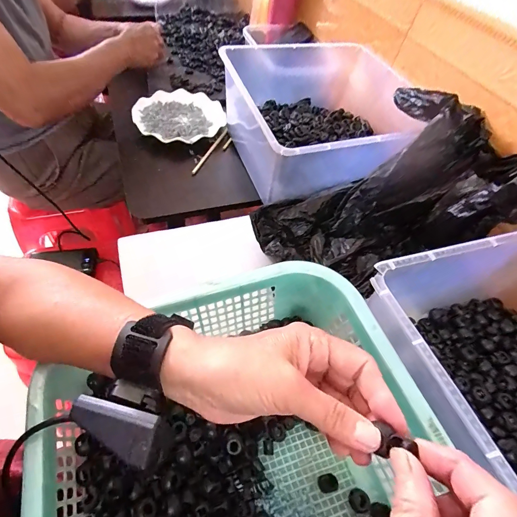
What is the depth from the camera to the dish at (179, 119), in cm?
66.8
